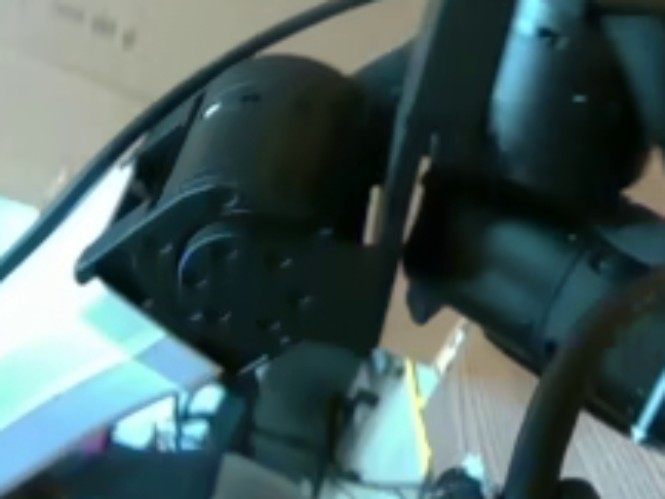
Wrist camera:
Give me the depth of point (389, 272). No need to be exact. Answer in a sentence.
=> The camera is separated from point (389, 272) by 10 in.
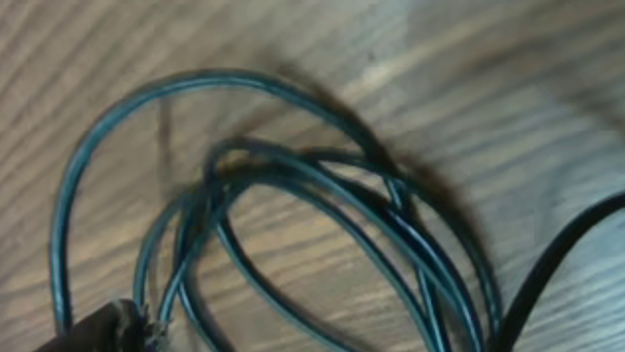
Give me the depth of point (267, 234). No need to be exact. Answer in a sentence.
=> The camera is separated from point (267, 234) by 9 in.
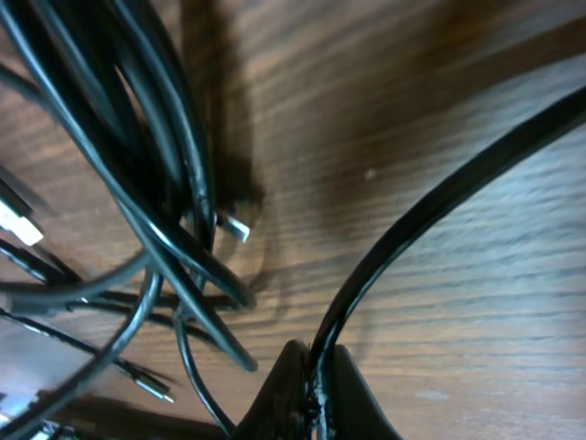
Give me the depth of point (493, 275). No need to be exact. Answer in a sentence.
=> The camera is separated from point (493, 275) by 4 in.
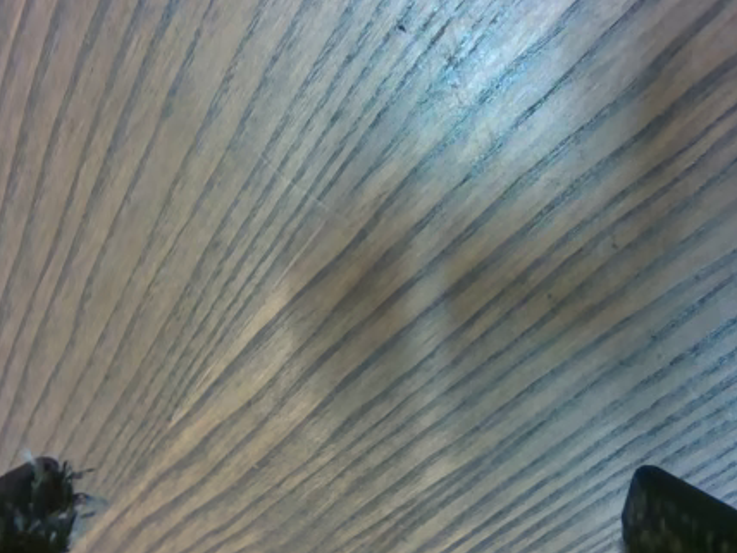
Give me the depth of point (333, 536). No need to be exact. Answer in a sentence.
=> The camera is separated from point (333, 536) by 7 in.
